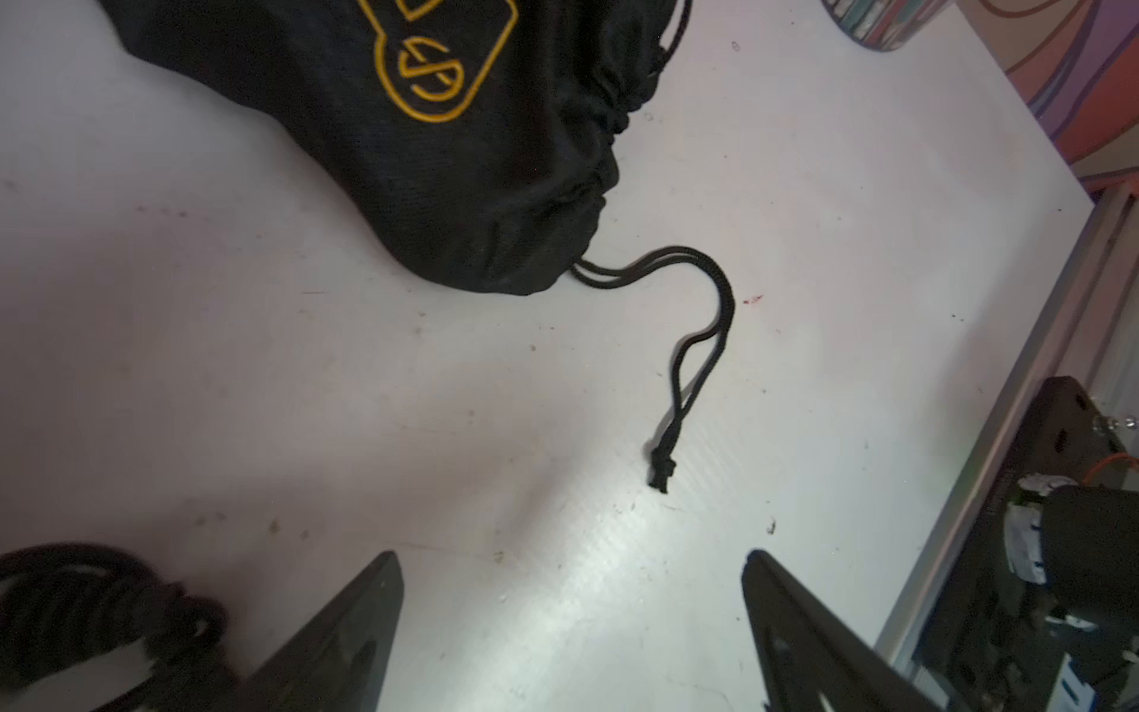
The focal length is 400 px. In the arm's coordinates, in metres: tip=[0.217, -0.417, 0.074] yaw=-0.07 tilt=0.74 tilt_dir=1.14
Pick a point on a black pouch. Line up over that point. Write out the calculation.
Black pouch: pixel (457, 107)
Where the gripper would land: (523, 526)
Offset right in the image: about -0.033 m
Offset up in the image: about 0.119 m
Image right, in the arm's axes = (cos(yaw), sin(yaw)) = (cos(-0.07), sin(-0.07)) = (0.998, -0.070)
Image up, in the arm's axes = (-sin(yaw), cos(yaw)) = (0.070, 0.998)
Move = offset right * image right + offset up * image up = -0.033 * (0.998, -0.070) + 0.119 * (0.070, 0.998) = (-0.025, 0.121) m
New position = tip + move = (0.217, -0.417) + (-0.025, 0.121) = (0.192, -0.296) m
Length of the move = sqrt((-0.025)^2 + 0.121^2) = 0.124 m
Lined up already (within 0.02 m)? 0.124 >= 0.02, so no
